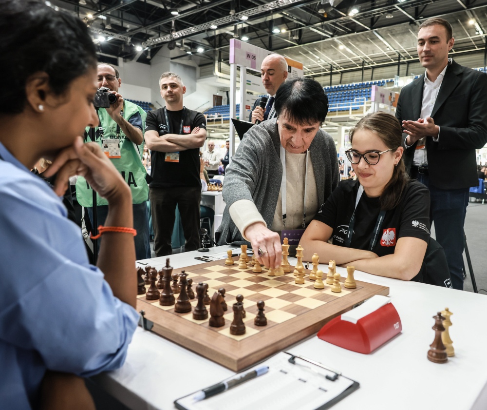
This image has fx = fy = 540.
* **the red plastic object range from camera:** 101 centimetres
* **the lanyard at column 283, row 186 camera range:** 183 centimetres
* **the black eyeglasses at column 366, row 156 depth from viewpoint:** 161 centimetres
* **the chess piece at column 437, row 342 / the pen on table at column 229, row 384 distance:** 40 centimetres
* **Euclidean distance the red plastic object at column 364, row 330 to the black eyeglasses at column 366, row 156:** 72 centimetres
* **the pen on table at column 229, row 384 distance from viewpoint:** 90 centimetres
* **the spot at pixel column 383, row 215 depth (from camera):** 159 centimetres
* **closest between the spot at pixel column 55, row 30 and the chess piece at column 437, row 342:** the spot at pixel column 55, row 30
